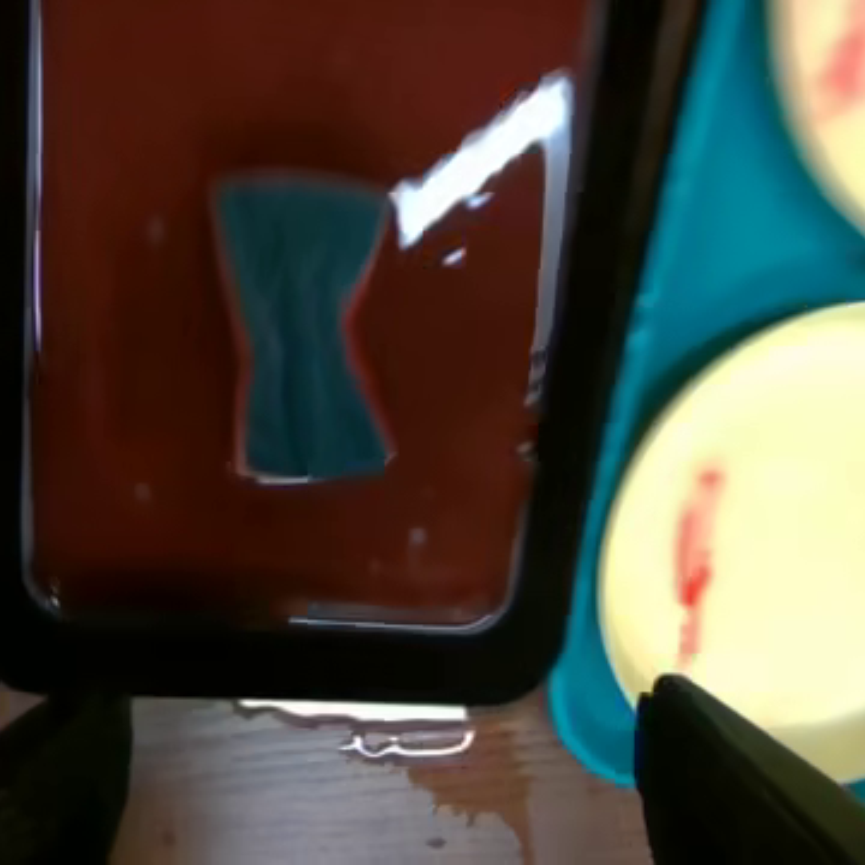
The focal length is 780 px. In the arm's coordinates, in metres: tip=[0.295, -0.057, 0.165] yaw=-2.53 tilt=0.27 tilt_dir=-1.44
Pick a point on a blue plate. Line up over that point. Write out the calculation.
Blue plate: pixel (760, 255)
Where the gripper would land: (324, 435)
Offset right in the picture ≈ 0.153 m
Offset up in the picture ≈ 0.056 m
Picture right, in the arm's axes = (cos(yaw), sin(yaw)) = (cos(-2.53), sin(-2.53)) = (-0.819, -0.574)
Picture up, in the arm's axes = (-sin(yaw), cos(yaw)) = (0.574, -0.819)
Move = offset right × picture right + offset up × picture up = 0.153 × (-0.819, -0.574) + 0.056 × (0.574, -0.819) = (-0.093, -0.134) m
Goal = tip + move = (0.295, -0.057) + (-0.093, -0.134) = (0.202, -0.191) m
Length of the move = √((-0.093)² + (-0.134)²) = 0.163 m
Lined up before moving (within 0.02 m)? 0.163 ≥ 0.02, so no
